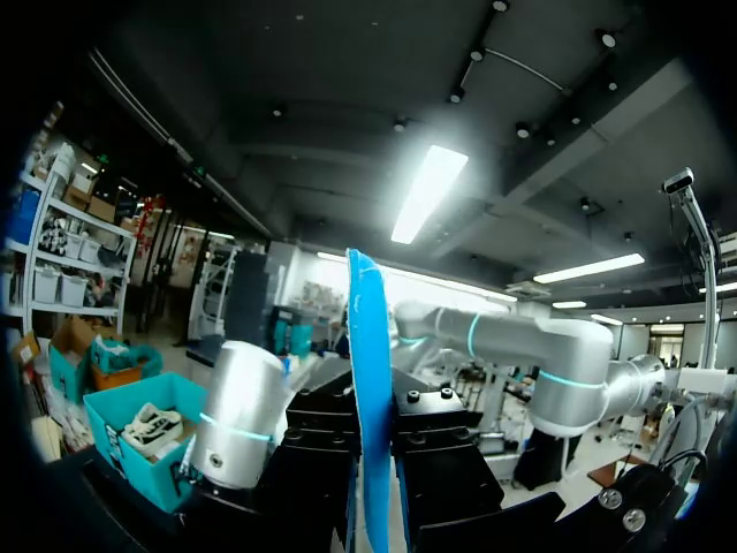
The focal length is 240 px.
Using depth, how far is the spot at (175, 242) from the spot at (513, 228)?

Roughly 17.5ft.

What depth would a depth sensor at the camera report for the spot at (513, 228)?

About 9.2ft from the camera.

In terms of depth, which comes first from the camera: the spot at (175, 242) or the spot at (514, 218)?

Should be the spot at (514, 218).

distance from camera to the spot at (250, 175)?

Close to 9.3ft.

Which is nearer to the camera, would you say: the spot at (179, 266) or the spot at (488, 182)?

Looks like the spot at (488, 182).

